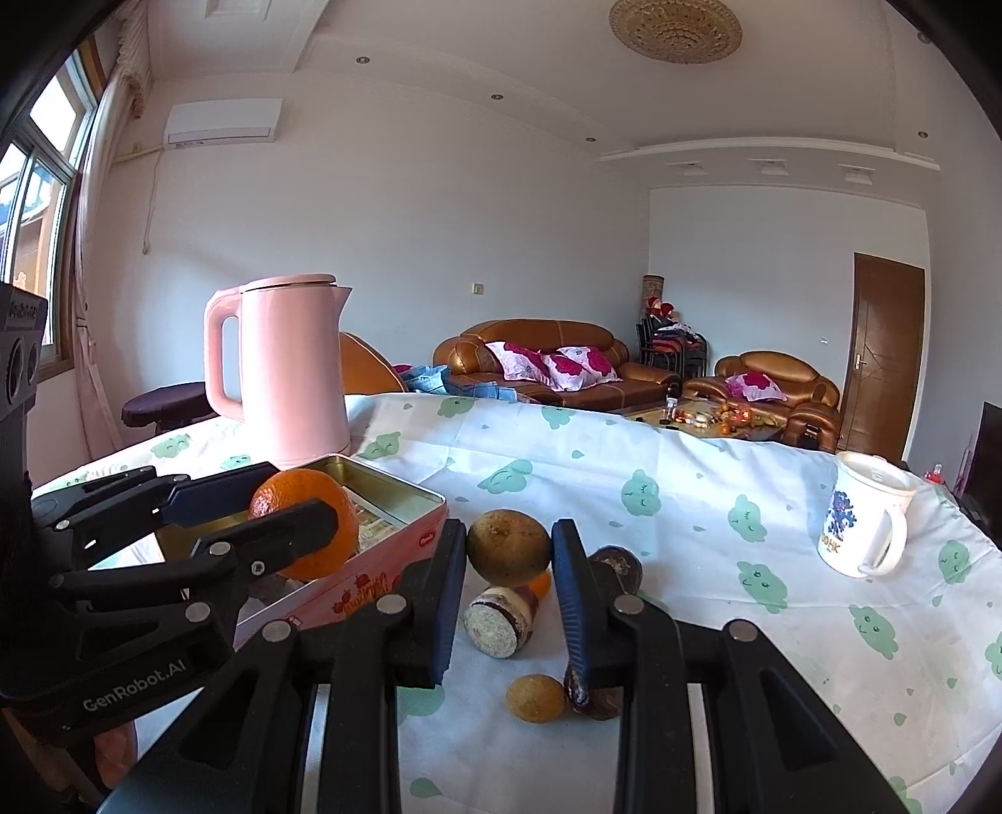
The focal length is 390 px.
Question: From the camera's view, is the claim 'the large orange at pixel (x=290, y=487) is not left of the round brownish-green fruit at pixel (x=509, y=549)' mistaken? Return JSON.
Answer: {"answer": "yes"}

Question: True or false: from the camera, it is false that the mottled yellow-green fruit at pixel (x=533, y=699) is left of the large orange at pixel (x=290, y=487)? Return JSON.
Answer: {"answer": "true"}

